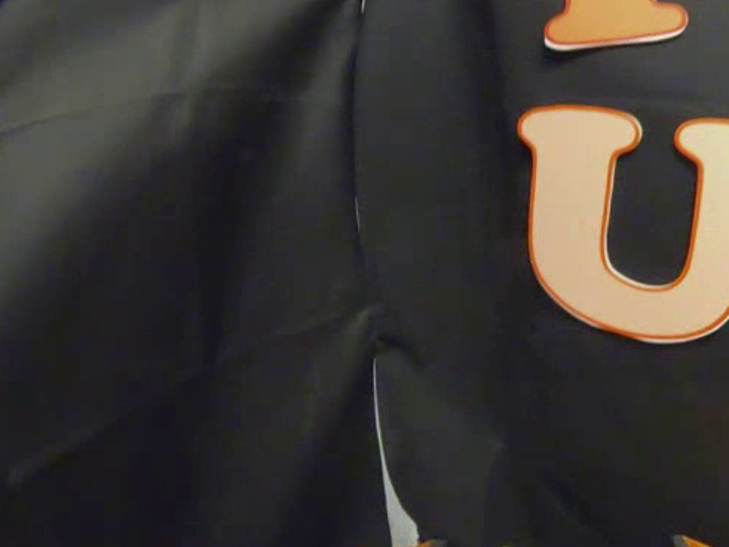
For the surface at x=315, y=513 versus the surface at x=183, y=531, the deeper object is the surface at x=315, y=513.
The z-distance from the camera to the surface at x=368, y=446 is 94.5 centimeters.
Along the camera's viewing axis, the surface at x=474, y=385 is 82.6 centimeters out.
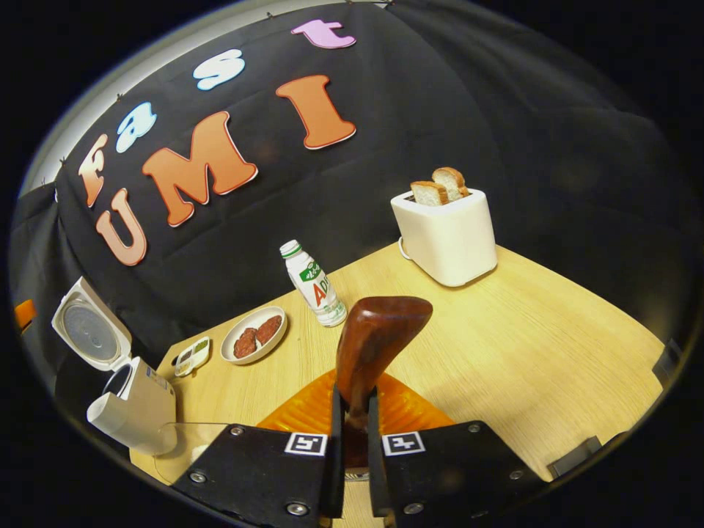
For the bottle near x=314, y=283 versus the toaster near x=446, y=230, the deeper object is the bottle.
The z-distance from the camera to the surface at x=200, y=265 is 67.0 centimeters.
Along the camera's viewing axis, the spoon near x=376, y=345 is 7.7 centimeters out.
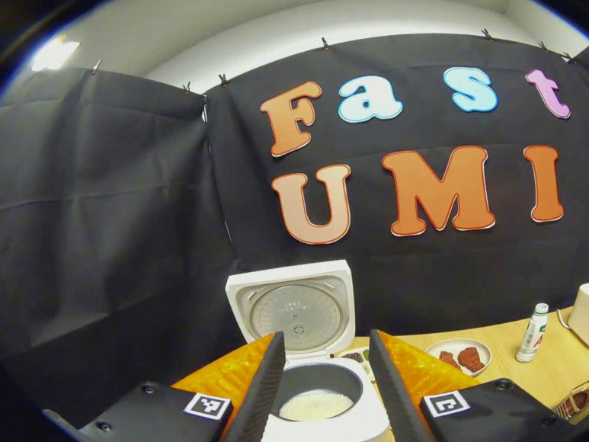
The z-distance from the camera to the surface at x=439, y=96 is 65.3 centimeters.
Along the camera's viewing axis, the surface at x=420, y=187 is 72.2 centimeters out.
